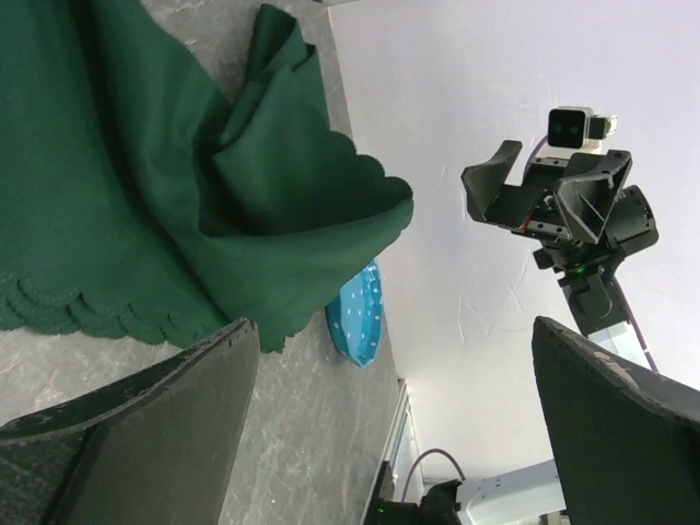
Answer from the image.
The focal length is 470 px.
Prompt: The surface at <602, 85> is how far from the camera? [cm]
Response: Depth: 67.9 cm.

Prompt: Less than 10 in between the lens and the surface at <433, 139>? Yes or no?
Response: no

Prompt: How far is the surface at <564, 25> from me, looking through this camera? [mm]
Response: It's about 665 mm away.

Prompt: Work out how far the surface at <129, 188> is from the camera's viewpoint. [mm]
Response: Close to 304 mm.

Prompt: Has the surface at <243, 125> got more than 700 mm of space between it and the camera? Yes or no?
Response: no

